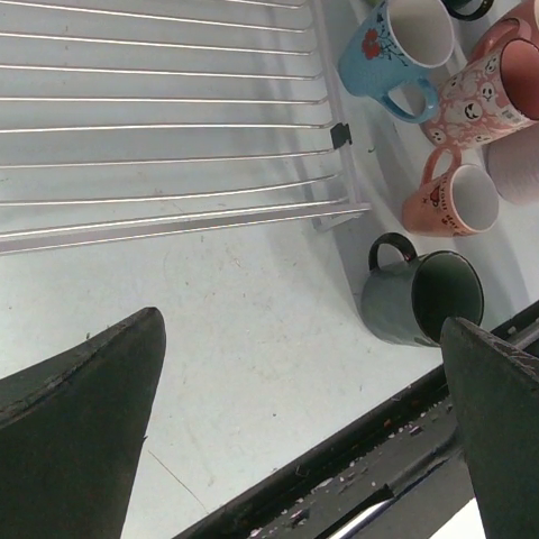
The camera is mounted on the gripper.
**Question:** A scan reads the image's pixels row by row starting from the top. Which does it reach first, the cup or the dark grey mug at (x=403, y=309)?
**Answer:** the cup

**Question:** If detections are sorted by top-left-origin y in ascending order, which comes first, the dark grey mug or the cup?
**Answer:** the cup

